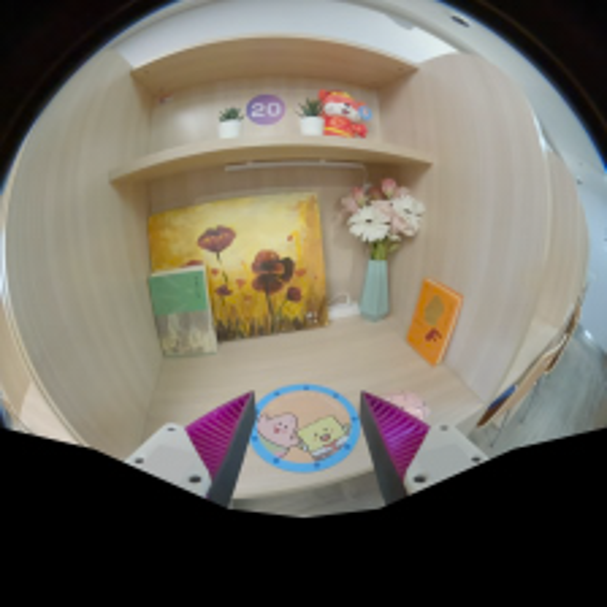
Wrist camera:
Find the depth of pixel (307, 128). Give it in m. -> 0.408 m
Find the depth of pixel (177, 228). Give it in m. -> 0.568 m
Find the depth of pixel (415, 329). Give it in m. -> 0.588 m
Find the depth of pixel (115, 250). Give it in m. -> 0.361 m
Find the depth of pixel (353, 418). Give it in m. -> 0.421 m
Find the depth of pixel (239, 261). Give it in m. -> 0.625 m
